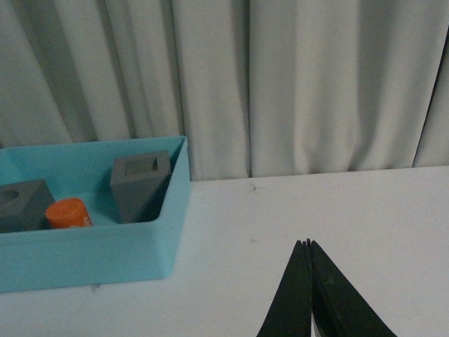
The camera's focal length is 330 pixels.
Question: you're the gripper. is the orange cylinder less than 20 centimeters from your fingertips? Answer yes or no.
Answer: no

